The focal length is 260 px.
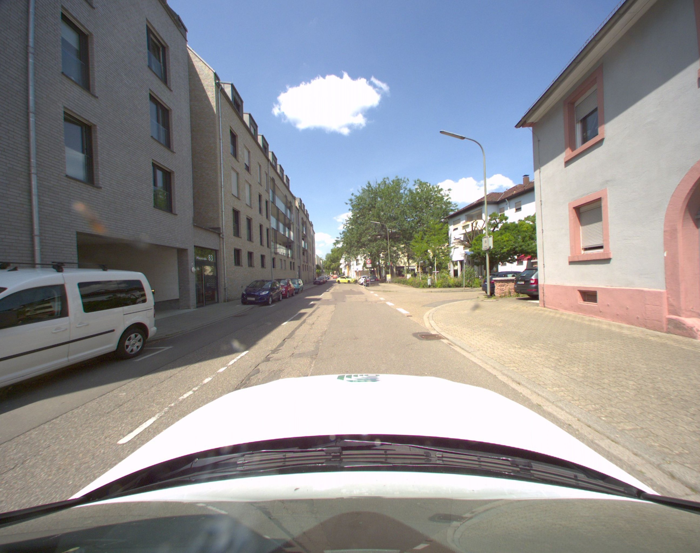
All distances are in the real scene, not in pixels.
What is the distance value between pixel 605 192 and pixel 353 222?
37.2 meters

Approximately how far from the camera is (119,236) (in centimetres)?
914

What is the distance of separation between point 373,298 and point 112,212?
1305 cm

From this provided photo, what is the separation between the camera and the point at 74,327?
434 centimetres

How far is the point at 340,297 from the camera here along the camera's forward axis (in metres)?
18.6

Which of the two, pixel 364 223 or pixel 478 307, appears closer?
pixel 478 307

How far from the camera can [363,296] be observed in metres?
19.0

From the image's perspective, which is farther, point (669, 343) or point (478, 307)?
point (478, 307)

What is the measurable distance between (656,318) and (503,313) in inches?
138

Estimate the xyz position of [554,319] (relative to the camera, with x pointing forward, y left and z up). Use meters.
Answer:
(7.18, -5.48, -1.19)

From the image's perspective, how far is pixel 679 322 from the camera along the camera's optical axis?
16.5 ft

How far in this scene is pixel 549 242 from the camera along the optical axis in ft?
29.4

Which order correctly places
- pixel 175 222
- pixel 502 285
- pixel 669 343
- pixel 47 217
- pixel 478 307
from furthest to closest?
pixel 502 285 → pixel 175 222 → pixel 478 307 → pixel 47 217 → pixel 669 343

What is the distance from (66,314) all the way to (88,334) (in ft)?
1.56

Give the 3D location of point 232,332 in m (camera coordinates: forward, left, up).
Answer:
(7.65, 3.58, -1.67)

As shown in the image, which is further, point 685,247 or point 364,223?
point 364,223

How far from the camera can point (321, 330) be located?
7326 mm

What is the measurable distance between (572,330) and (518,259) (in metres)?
23.4

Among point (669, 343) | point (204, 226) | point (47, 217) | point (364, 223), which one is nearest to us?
point (669, 343)

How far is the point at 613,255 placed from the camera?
646cm

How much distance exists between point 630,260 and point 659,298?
1.04 meters

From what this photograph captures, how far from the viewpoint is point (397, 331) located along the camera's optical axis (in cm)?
703

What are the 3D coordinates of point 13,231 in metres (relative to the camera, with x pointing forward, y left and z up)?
(6.23, 8.11, 1.03)
